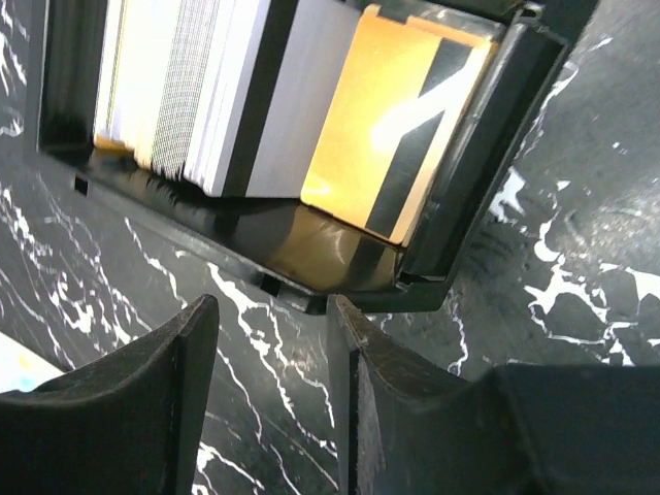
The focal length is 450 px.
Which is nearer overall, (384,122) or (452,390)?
(452,390)

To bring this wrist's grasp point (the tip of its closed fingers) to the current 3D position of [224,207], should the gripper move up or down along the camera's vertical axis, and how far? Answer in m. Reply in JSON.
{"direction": "up", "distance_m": 0.036}

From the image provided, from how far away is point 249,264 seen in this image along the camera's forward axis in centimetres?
15.6

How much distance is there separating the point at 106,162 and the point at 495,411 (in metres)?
0.192

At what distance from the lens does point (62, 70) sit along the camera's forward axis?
17.5 cm

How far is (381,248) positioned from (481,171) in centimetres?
5.7

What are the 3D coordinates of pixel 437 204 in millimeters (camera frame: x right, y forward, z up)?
(38, 162, 15)

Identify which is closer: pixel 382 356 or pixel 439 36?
pixel 382 356

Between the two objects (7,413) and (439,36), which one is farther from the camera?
(439,36)

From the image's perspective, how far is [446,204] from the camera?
0.534ft

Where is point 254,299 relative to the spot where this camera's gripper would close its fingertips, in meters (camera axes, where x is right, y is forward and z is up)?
(-0.023, 0.105, -0.011)

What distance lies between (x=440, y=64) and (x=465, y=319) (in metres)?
0.114

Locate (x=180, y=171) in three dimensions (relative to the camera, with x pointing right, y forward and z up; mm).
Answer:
(-64, 186, 32)

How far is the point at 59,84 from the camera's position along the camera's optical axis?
17.6 centimetres

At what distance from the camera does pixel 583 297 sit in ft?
0.646

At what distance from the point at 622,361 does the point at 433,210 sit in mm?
113

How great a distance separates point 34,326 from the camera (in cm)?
32.9

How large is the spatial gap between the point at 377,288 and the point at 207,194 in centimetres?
7.9

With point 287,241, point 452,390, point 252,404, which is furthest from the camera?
point 252,404

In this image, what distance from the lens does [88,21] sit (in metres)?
0.176

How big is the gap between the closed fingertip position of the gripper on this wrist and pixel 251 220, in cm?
4.9

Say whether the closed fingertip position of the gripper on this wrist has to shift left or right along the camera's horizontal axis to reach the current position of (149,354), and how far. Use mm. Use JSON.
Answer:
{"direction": "left", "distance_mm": 17}

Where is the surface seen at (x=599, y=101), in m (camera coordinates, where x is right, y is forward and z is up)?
(0.101, 0.176, 0.055)

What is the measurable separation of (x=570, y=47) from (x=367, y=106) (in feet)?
0.258

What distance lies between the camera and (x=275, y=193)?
0.678ft

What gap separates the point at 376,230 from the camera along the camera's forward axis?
0.697 ft

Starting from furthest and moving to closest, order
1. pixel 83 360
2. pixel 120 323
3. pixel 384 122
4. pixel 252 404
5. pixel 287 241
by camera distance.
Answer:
1. pixel 83 360
2. pixel 120 323
3. pixel 252 404
4. pixel 384 122
5. pixel 287 241
